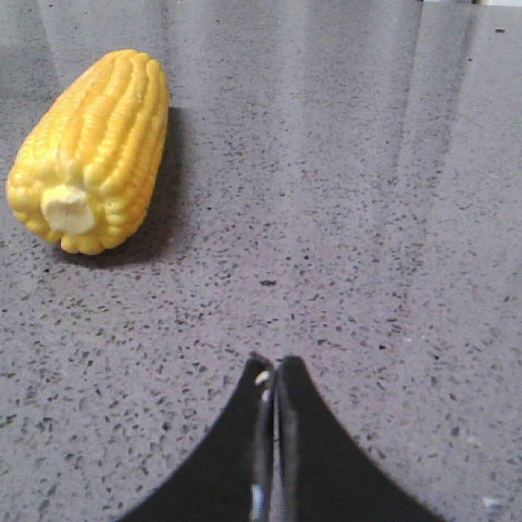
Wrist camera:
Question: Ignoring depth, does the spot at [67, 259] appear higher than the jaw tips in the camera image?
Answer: Yes.

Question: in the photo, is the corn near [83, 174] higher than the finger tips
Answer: Yes.

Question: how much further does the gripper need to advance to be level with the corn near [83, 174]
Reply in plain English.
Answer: In the pointing direction, the distance still to close between the jaws and the corn near [83, 174] is 8.7 cm.

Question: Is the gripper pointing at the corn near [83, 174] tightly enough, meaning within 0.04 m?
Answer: no

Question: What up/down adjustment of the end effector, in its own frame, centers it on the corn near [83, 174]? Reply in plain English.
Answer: In the gripper's own frame, the vertical correction needed to align with the corn near [83, 174] is 3.0 cm up.

